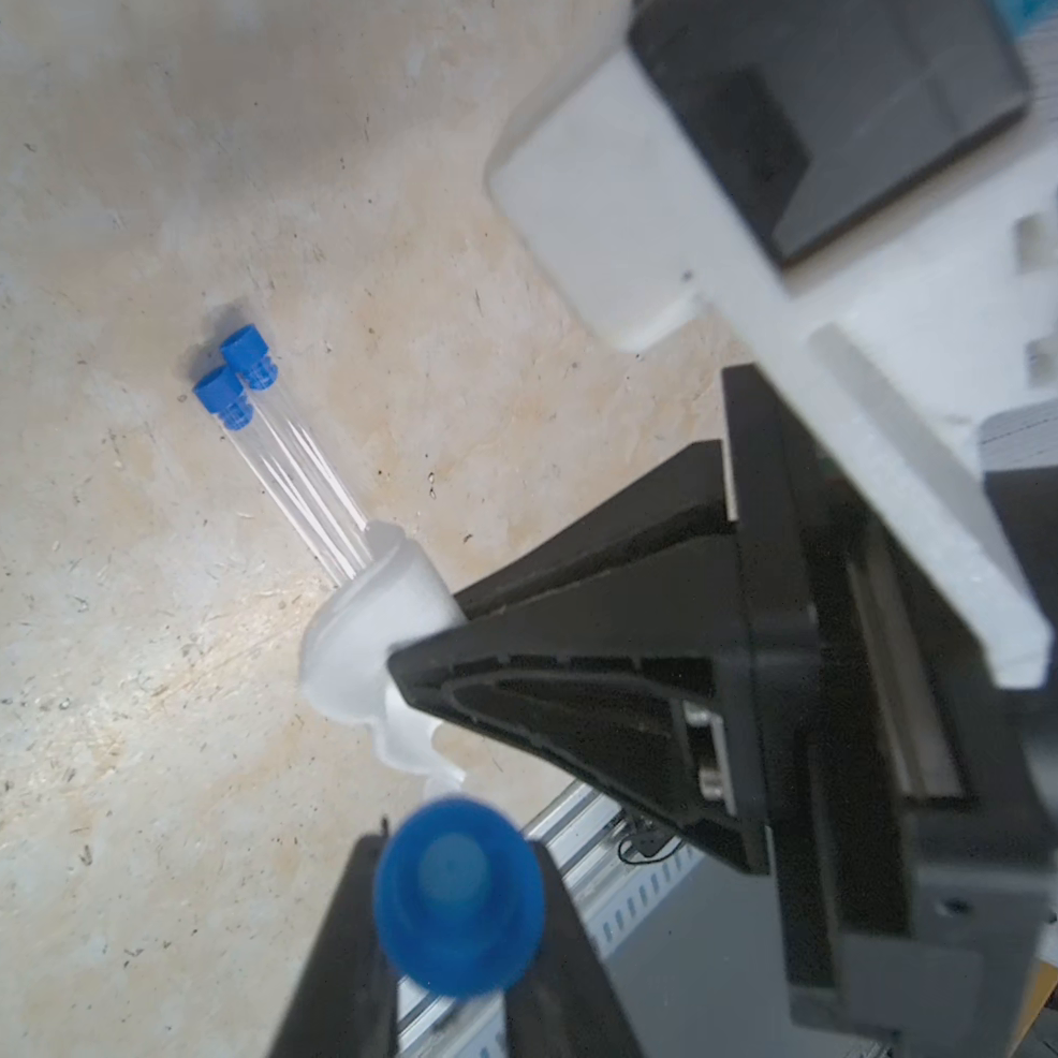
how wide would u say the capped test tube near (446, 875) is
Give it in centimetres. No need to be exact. 2cm
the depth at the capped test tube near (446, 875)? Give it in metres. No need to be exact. 0.07m
